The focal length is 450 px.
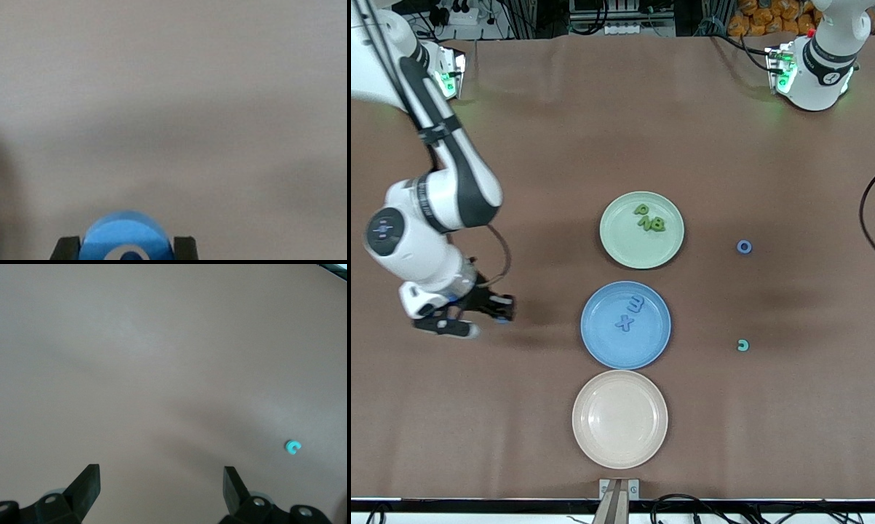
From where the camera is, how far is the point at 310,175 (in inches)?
9.52

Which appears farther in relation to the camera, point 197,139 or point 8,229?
point 8,229

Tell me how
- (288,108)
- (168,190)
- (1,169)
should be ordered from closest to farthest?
(288,108), (168,190), (1,169)

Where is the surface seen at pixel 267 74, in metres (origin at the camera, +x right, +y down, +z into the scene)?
(0.050, -0.030, 0.240)

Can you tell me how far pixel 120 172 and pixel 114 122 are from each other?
3.0 cm

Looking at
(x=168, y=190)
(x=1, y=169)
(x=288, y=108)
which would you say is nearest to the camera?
(x=288, y=108)

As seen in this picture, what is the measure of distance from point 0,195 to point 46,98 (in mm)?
71

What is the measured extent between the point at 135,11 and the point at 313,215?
147mm

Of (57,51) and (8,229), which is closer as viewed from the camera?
(57,51)

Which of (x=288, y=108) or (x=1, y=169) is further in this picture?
(x=1, y=169)

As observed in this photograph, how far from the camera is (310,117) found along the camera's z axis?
0.238 meters

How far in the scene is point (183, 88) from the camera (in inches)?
9.88

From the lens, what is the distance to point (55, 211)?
0.279 meters

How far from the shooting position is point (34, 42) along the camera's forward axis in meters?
0.268

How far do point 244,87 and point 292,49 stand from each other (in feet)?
0.105

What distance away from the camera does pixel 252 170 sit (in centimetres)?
24.9

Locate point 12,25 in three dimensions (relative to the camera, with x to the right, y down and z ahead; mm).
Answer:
(-100, -65, 270)

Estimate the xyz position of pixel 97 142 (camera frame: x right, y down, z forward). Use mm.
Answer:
(-45, 7, 267)

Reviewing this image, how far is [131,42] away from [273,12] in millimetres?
80

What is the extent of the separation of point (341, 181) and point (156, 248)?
0.129 m

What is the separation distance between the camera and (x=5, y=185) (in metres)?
0.285

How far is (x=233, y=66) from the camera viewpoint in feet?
0.798

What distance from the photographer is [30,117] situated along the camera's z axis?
275 mm
